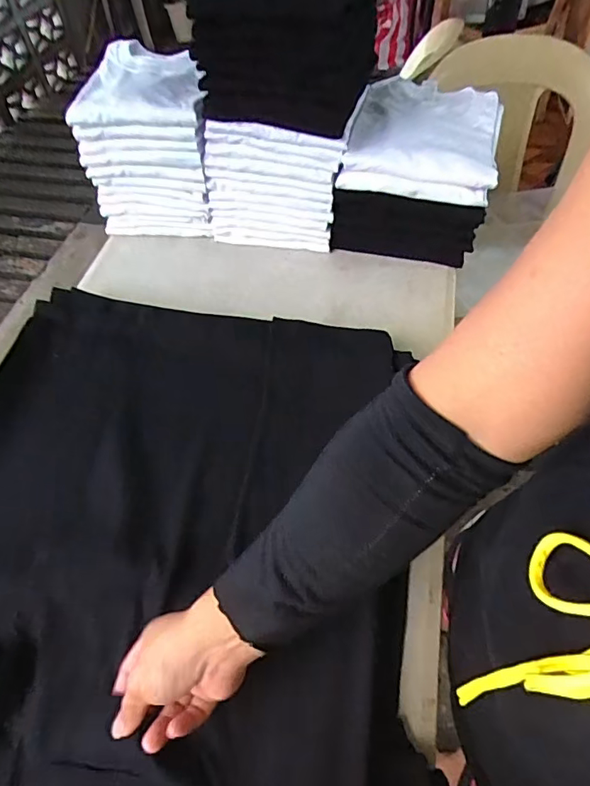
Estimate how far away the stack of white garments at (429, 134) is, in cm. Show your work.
Edge pixels: (345, 129), (496, 149)
Real size ≈ 23.7 cm
Size in the image = sqrt((496 - 345)^2 + (149 - 129)^2) = 152 px
Focal length ≈ 480 px
Depth = focal length * real size / size in the image = 480 * 23.7 / 152 = 74.8 cm
